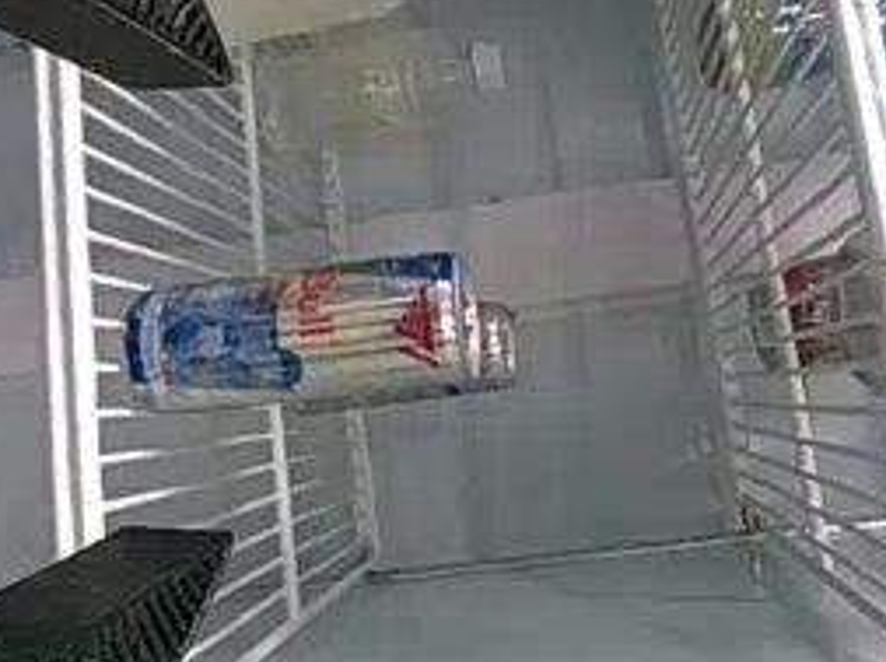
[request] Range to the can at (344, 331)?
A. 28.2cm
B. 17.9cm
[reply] A.
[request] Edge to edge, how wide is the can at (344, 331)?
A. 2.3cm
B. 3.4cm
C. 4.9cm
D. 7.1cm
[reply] C.
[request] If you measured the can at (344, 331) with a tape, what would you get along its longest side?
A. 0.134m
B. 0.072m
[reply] A.
